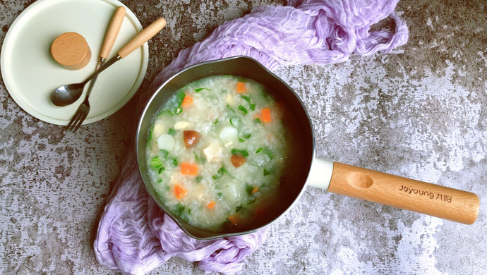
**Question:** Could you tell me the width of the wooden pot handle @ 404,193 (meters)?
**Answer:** approx. 0.029 m

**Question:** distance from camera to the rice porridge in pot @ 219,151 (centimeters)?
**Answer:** approx. 60.3 cm

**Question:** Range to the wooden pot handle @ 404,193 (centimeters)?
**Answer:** approx. 58.1 cm

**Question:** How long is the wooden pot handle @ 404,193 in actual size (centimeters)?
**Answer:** approx. 15.0 cm

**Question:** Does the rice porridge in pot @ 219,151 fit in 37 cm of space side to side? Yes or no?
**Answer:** yes

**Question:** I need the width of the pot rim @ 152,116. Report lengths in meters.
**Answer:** approx. 0.176 m

